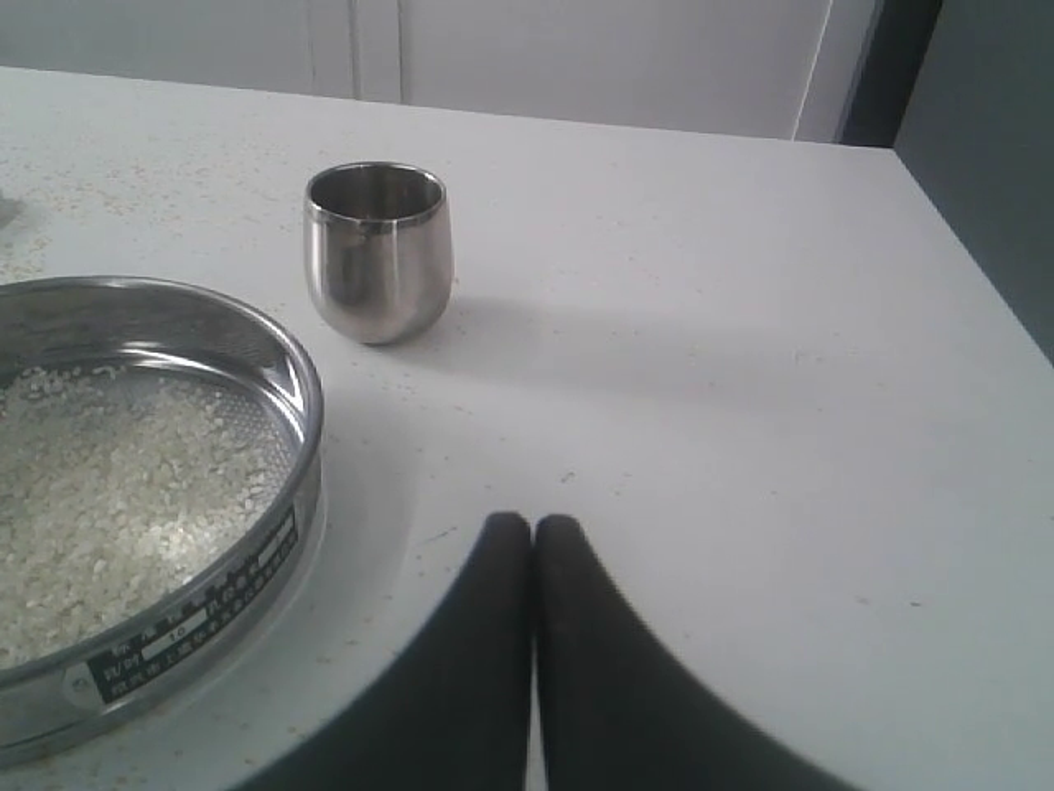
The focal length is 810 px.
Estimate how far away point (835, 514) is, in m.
0.338
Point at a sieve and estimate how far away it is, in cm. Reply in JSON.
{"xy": [162, 330], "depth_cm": 37.3}
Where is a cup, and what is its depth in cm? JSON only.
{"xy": [379, 248], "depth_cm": 36.6}
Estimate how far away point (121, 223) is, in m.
0.494
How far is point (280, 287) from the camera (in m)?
0.448
